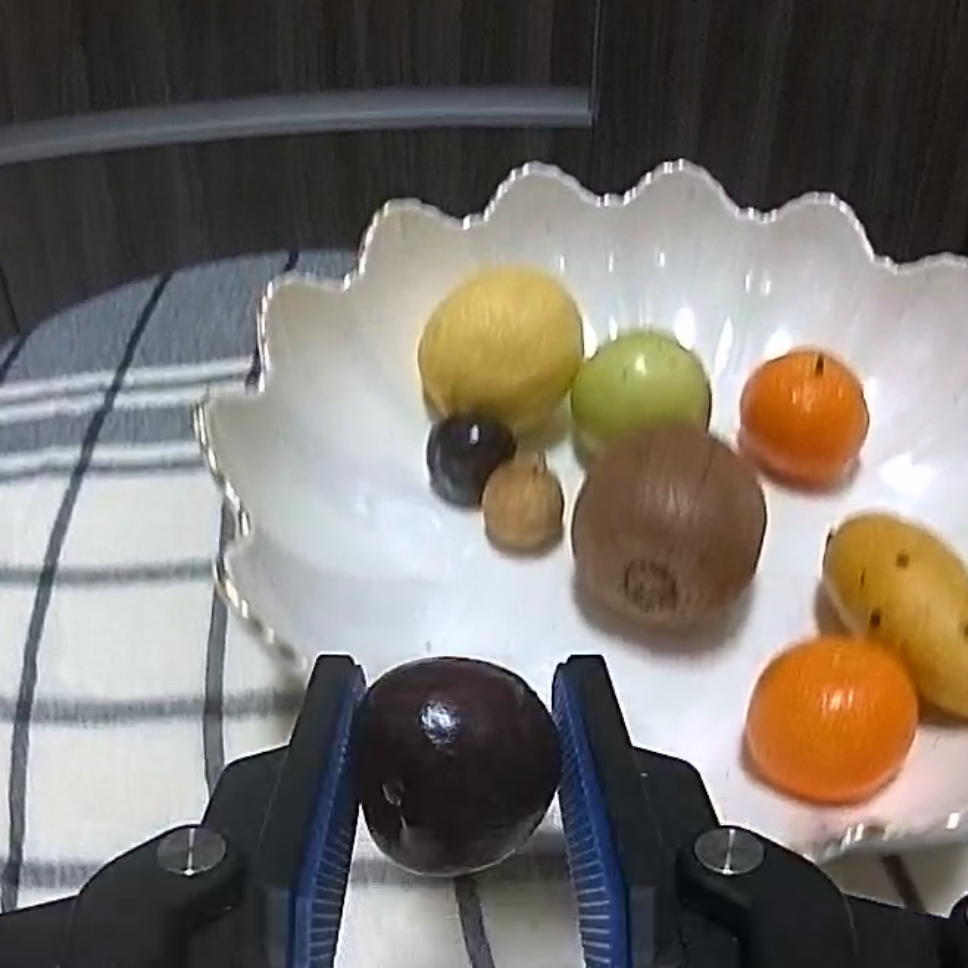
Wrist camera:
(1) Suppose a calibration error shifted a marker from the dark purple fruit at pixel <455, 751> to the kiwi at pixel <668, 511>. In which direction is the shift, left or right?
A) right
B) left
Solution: A
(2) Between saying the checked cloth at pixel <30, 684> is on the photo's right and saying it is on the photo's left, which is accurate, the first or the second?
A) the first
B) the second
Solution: B
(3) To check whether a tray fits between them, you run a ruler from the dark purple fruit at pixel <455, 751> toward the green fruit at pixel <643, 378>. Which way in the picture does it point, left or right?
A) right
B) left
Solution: A
